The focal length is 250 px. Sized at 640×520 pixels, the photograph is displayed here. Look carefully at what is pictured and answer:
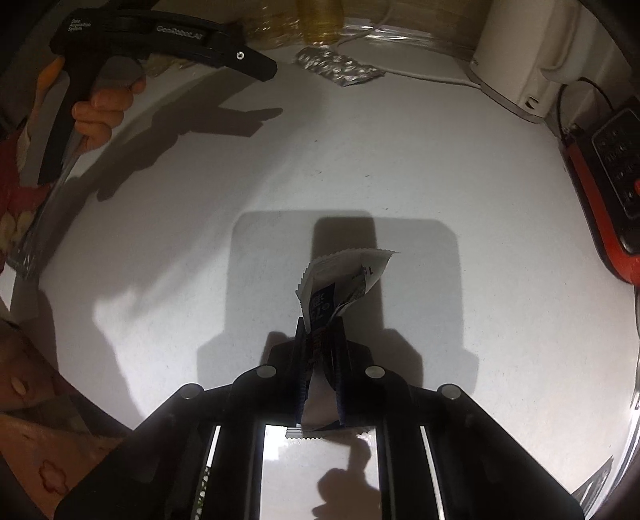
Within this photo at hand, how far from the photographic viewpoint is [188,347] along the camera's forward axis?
13.9 cm

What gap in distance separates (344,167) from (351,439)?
18.9cm

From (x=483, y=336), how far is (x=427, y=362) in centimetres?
4.5

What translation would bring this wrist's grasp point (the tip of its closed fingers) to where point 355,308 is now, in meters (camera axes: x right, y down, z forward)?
(0.020, -0.010, 0.014)

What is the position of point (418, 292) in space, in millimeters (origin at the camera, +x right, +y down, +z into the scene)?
(62, 18, 145)

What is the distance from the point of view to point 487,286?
14.2cm

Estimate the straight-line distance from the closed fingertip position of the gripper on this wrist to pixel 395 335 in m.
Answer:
0.04

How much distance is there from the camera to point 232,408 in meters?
0.06

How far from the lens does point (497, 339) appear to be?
12.9cm

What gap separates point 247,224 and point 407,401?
0.15 m

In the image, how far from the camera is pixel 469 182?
172 millimetres

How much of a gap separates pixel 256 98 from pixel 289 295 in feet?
0.74

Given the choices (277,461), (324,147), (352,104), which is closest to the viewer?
(277,461)

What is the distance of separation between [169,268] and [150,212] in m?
0.07

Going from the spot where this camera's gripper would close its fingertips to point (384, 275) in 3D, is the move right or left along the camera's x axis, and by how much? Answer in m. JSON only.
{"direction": "right", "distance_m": 0.040}

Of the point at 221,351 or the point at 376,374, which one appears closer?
the point at 376,374

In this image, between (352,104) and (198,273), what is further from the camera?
(352,104)

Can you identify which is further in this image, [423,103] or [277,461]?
[423,103]

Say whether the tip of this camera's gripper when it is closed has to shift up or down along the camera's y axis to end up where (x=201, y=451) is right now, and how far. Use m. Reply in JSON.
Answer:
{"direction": "down", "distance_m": 0.021}

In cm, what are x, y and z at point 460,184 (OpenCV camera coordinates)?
(11.6, -6.5, 17.2)

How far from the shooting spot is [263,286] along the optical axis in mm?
151

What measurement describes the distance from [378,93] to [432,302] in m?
0.23

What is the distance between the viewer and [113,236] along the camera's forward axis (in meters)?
0.17

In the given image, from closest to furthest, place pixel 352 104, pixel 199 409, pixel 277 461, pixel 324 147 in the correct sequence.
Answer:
pixel 199 409, pixel 277 461, pixel 324 147, pixel 352 104

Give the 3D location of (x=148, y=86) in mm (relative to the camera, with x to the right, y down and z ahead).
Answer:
(-336, -350, 298)

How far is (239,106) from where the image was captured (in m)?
0.22

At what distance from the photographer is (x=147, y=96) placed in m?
0.28
